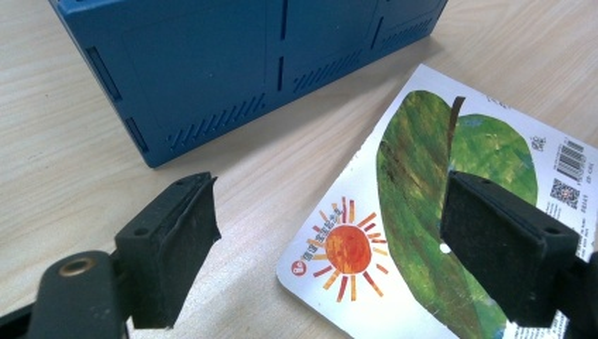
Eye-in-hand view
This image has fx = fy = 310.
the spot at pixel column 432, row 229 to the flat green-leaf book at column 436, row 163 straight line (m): 0.042
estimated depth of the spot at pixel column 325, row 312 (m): 0.134
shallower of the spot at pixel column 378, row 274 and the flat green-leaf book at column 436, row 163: spot at pixel column 378, row 274
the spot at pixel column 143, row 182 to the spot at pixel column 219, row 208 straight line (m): 0.044
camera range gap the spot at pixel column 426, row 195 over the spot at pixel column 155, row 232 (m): 0.100
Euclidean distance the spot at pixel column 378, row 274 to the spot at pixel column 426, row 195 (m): 0.052
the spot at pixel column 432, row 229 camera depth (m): 0.156
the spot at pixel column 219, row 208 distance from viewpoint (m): 0.162
